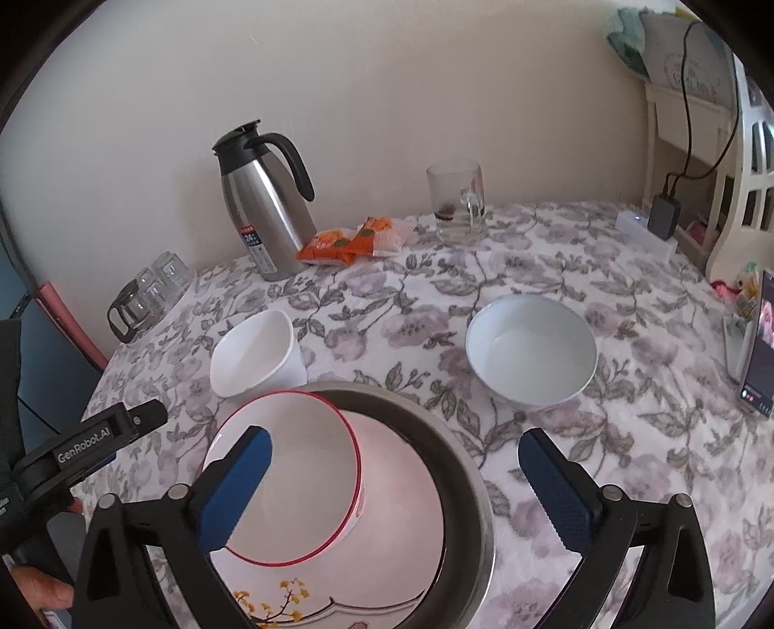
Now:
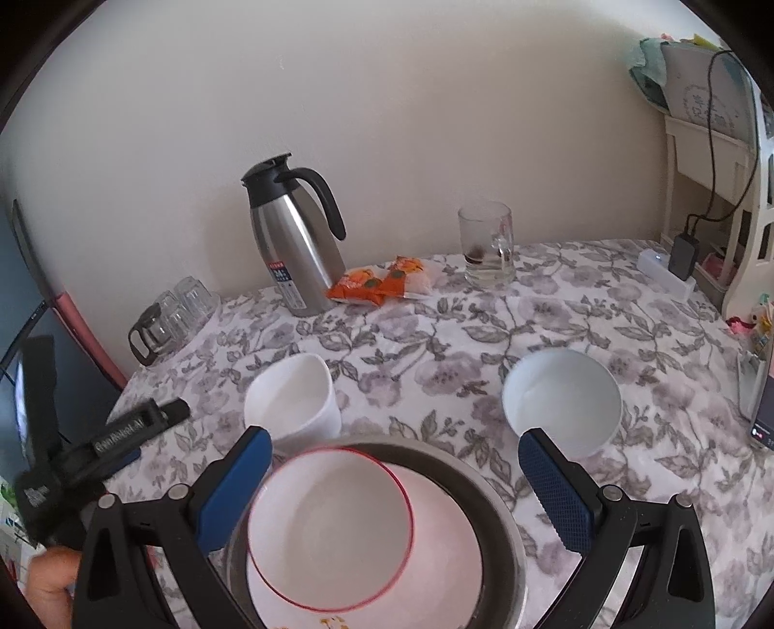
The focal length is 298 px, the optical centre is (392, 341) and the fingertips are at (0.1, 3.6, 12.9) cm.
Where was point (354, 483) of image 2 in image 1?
[304, 426]
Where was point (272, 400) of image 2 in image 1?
[238, 360]
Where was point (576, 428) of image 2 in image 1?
[549, 377]
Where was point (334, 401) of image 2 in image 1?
[298, 354]
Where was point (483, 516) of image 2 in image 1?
[447, 469]
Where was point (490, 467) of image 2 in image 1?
[458, 419]
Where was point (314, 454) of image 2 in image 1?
[266, 398]
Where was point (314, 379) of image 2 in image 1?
[278, 334]
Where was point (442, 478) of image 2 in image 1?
[403, 427]
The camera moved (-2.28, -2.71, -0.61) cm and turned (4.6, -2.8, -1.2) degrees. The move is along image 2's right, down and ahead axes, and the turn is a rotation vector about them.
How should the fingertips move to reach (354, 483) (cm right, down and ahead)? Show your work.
In image 1: (304, 426)
Lens distortion: small
Without the rotation = (304, 426) rotated by (-4.6, 2.8, 1.2) degrees = (316, 449)
Shift in x = 316 - 354 = -38 px
Pixels from centre = 316 - 392 = -76 px
Depth = (focal length · move right - pixels from centre · move ahead) / shift = (298 · (-2.28) - (-76) · (-0.61)) / (-38) = (-679.44 - 46.36) / (-38) = -725.8 / (-38) = 19.1 cm
Right of the camera ≈ -2.7 cm
Down from the camera ≈ 9.9 cm
From the fingertips = (right, down, depth) - fingertips = (-2.7, 9.9, 19.1) - (0.1, 3.6, 12.9) = (-2.8, 6.3, 6.2) cm
Between the fingers? no
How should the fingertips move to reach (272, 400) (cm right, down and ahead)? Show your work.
In image 1: (238, 360)
Lens distortion: too large to triangulate
Depth by eye ≈ 34.5 cm
Right of the camera ≈ -14.9 cm
Down from the camera ≈ 7.4 cm
From the fingertips = (right, down, depth) - fingertips = (-14.9, 7.4, 34.5) - (0.1, 3.6, 12.9) = (-15.0, 3.8, 21.6) cm
Between the fingers? no
